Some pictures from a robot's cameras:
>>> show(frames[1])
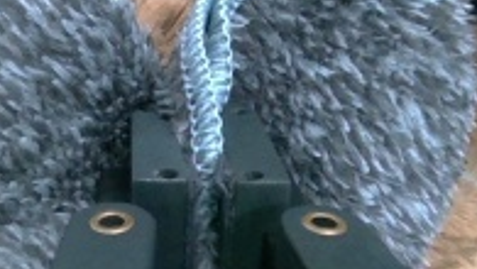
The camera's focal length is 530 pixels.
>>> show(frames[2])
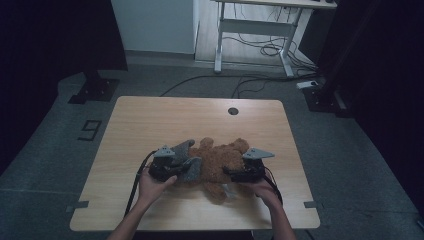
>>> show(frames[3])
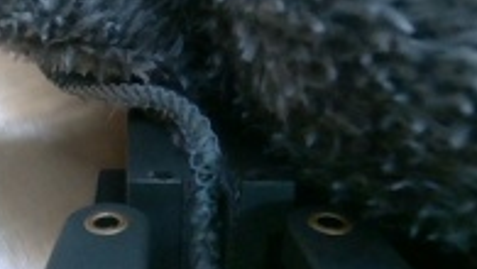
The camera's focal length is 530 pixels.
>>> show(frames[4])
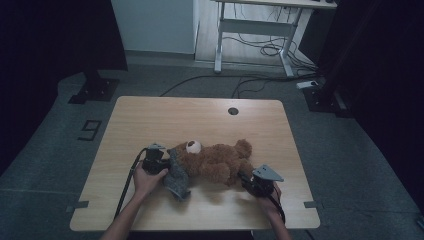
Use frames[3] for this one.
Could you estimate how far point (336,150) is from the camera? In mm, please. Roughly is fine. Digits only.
80
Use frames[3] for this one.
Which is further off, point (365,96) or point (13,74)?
point (13,74)
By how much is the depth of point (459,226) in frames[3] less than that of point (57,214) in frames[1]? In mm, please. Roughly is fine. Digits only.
32
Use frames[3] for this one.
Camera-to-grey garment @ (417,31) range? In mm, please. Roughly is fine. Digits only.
69
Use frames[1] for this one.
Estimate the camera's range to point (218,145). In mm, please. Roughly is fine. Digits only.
94
